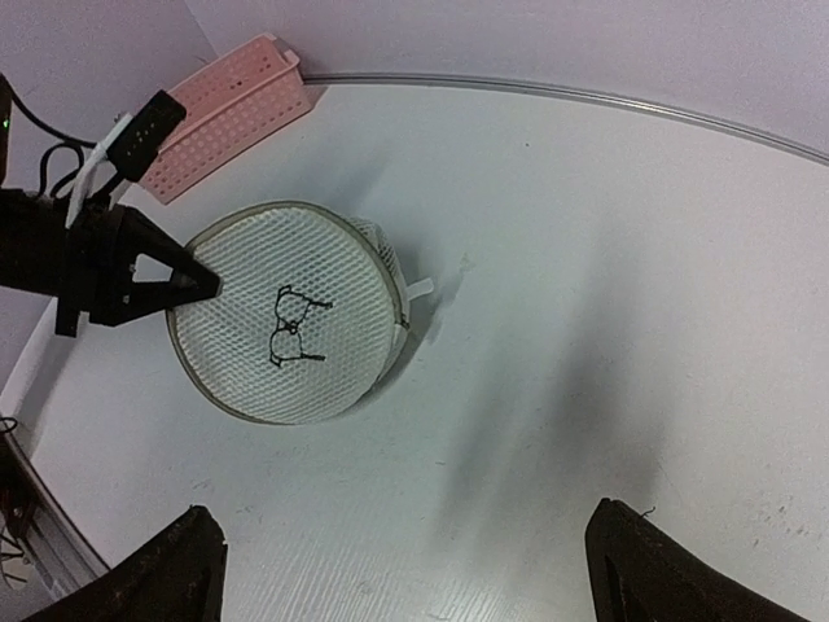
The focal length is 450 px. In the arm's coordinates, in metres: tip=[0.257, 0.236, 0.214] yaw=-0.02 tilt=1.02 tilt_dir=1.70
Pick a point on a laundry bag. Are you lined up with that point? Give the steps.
Laundry bag: at (240, 369)
Where the gripper would land if lowered vertically: (487, 544)
Error right in the picture ~ -0.152 m
Error up in the picture ~ 0.114 m
Picture right, in the arm's axes = (cos(yaw), sin(yaw)) = (cos(-0.02), sin(-0.02)) = (1.000, -0.020)
Picture up, in the arm's axes = (-sin(yaw), cos(yaw)) = (0.020, 1.000)
Move = error right * picture right + error up * picture up = -0.152 * (1.000, -0.020) + 0.114 * (0.020, 1.000) = (-0.150, 0.117) m
Target = tip + move = (0.257, 0.236) + (-0.150, 0.117) = (0.107, 0.353) m
Length of the move = sqrt((-0.150)**2 + 0.117**2) = 0.190 m
Lined up (within 0.02 m)? 0.190 >= 0.02, so no
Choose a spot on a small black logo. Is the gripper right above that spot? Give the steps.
Small black logo: at (292, 327)
Where the gripper would land if lowered vertically: (487, 544)
Error right in the picture ~ -0.113 m
Error up in the picture ~ 0.141 m
Picture right, in the arm's axes = (cos(yaw), sin(yaw)) = (cos(-0.02), sin(-0.02)) = (1.000, -0.020)
Picture up, in the arm's axes = (-sin(yaw), cos(yaw)) = (0.020, 1.000)
Move = error right * picture right + error up * picture up = -0.113 * (1.000, -0.020) + 0.141 * (0.020, 1.000) = (-0.110, 0.143) m
Target = tip + move = (0.257, 0.236) + (-0.110, 0.143) = (0.147, 0.379) m
Length of the move = sqrt((-0.110)**2 + 0.143**2) = 0.180 m
Lined up (within 0.02 m)? 0.180 >= 0.02, so no
